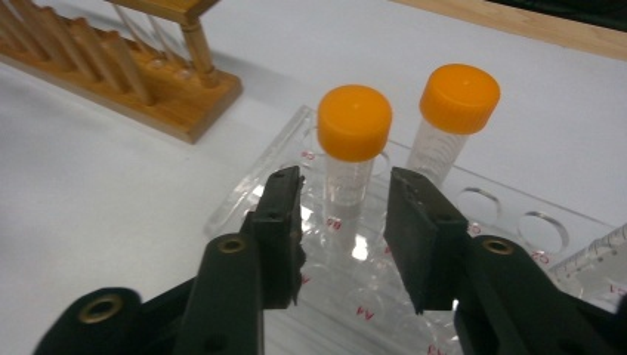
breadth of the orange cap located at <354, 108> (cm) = 2
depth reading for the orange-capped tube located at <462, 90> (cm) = 9
